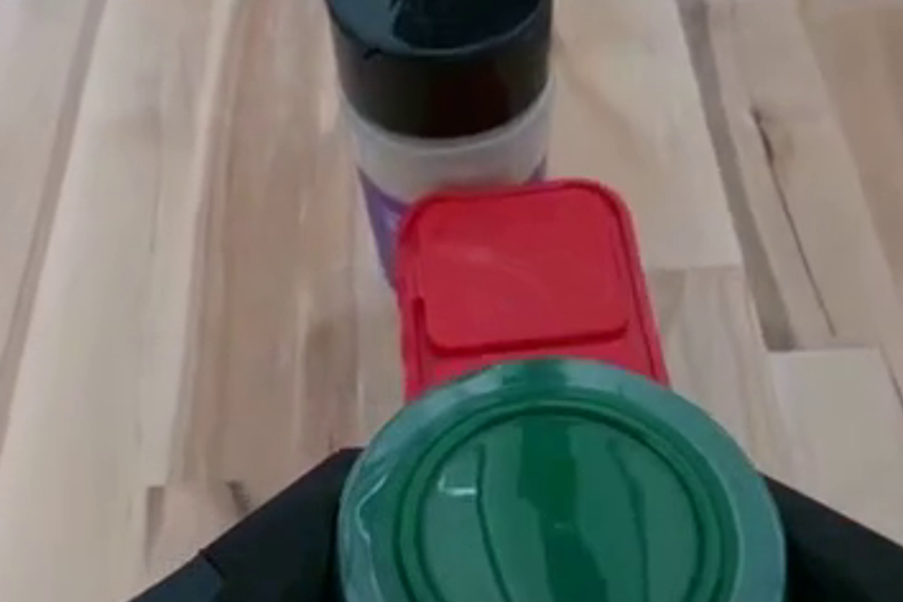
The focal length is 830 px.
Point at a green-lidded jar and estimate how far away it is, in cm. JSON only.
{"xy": [559, 544], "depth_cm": 8.0}
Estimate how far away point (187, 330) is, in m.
0.253
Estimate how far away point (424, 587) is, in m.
0.077
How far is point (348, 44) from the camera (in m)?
0.156
